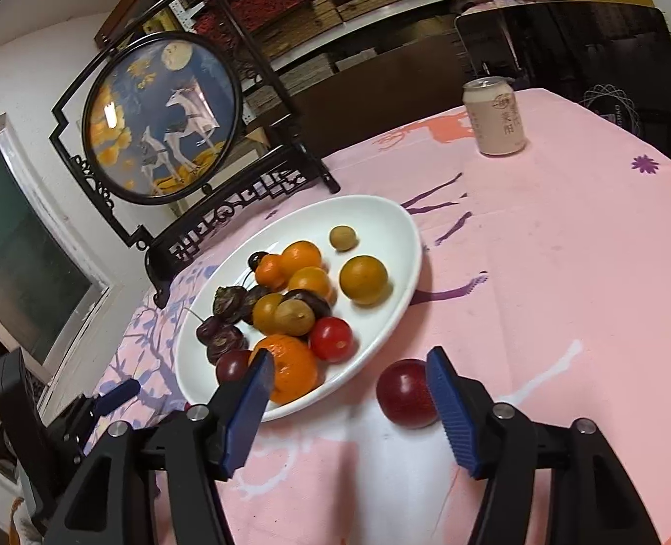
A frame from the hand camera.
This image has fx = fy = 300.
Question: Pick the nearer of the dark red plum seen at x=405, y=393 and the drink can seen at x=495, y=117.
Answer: The dark red plum is in front.

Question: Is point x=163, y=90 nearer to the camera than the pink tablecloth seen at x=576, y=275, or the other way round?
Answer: It's the pink tablecloth seen at x=576, y=275.

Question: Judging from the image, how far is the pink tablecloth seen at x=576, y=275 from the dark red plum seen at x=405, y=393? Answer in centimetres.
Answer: About 13.5 centimeters, straight-line.

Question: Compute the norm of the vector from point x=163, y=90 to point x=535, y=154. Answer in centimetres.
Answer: Just about 54.1 centimeters.

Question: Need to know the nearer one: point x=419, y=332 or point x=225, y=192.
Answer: Point x=419, y=332 is closer.

